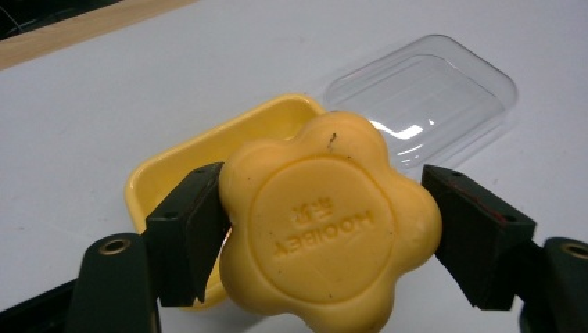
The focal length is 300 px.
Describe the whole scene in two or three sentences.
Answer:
A yellow, flower-shaped bar of soap with embossed lettering is held between two black gripper fingers in the foreground. Behind it, a yellow rectangular dish and a clear plastic lid rest on a white surface. A strip of light wood-coloured edge and a dark area are visible in the top left corner.
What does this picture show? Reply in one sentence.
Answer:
A black gripper holds a yellow flower-shaped soap bar above a yellow dish and a clear plastic lid on a white surface.
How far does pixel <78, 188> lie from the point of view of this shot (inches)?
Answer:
8.3in.
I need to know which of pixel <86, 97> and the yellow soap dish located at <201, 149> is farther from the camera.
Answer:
Pixel <86, 97>.
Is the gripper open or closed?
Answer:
The gripper is closed around an object, with its fingers held apart by it.
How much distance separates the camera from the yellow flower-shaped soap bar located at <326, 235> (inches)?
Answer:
2.8in.
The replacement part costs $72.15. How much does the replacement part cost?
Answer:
The replacement part costs $72.15.
